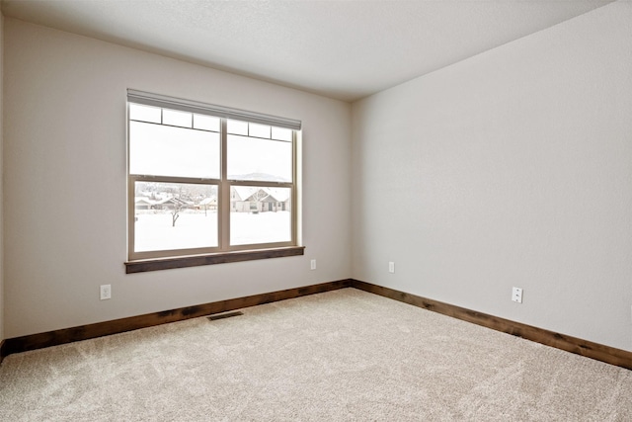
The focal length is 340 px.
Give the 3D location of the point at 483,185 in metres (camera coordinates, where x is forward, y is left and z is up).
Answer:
(3.11, -1.52, 0.23)

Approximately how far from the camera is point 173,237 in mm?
3297

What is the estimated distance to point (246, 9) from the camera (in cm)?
239

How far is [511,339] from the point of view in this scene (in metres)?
2.77

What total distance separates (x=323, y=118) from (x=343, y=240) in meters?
1.60

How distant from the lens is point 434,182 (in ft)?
11.6

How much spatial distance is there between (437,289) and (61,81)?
3800 millimetres

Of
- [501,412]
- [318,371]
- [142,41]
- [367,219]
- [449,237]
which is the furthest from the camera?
[367,219]

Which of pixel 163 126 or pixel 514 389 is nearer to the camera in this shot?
pixel 514 389

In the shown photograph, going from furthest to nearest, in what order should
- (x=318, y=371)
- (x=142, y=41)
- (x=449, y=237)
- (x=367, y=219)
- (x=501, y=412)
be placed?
(x=367, y=219), (x=449, y=237), (x=142, y=41), (x=318, y=371), (x=501, y=412)

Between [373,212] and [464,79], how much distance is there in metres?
1.76

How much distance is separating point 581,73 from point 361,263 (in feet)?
9.54

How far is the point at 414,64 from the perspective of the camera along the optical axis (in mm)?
3338

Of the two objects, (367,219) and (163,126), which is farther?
(367,219)

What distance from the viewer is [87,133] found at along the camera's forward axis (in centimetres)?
279

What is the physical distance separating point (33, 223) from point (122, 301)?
2.98 feet

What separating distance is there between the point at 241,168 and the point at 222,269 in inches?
43.2

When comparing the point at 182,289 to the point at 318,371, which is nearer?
the point at 318,371

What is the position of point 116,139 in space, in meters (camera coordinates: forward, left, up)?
(2.92, 1.70, 0.61)

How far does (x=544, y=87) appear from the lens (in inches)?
106

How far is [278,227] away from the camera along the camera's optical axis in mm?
4078

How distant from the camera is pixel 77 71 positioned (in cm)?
274

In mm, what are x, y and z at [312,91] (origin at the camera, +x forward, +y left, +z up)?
(4117, 42, 1437)
